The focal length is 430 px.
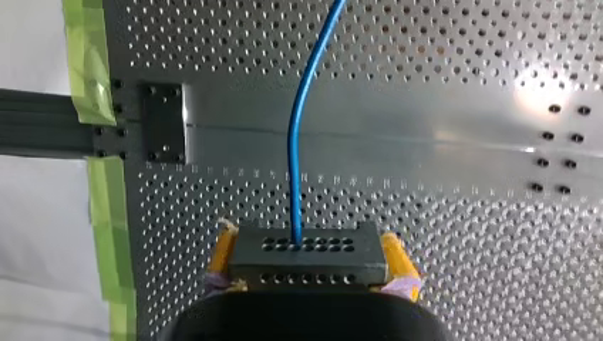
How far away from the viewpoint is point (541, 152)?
18.90 inches

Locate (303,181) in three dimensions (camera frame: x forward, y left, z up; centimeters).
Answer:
(52.9, -0.1, 0.2)

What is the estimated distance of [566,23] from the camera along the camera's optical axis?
43.9cm

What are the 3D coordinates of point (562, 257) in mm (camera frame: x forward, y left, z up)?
(512, -309, -90)

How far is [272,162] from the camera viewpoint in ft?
1.730

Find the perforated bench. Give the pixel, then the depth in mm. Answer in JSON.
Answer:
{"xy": [441, 235], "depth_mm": 524}

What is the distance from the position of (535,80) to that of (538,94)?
1.6cm

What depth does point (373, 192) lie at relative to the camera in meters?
0.521

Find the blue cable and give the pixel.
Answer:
(293,155)

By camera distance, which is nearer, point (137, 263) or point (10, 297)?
point (137, 263)

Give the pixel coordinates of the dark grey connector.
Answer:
[306, 263]

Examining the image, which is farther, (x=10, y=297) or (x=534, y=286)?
(x=10, y=297)

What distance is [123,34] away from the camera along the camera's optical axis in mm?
506

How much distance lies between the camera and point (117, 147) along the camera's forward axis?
21.64 inches

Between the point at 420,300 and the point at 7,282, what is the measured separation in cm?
60.4

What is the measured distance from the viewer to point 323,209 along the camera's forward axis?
536mm

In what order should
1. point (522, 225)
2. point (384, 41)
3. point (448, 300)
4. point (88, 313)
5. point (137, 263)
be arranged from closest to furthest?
point (384, 41), point (522, 225), point (448, 300), point (137, 263), point (88, 313)

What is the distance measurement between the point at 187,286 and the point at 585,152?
0.520 m

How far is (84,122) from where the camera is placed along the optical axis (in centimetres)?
54.5

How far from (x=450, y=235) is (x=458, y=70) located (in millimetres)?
195
